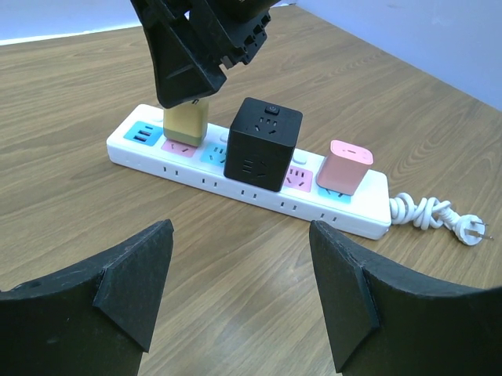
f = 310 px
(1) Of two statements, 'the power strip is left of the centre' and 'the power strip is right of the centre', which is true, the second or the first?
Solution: The first.
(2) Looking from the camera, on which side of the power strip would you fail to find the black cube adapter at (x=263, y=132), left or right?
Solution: Left.
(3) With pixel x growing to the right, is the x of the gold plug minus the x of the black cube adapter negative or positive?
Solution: Negative.
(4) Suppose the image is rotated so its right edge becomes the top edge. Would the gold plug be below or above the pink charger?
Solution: Below.
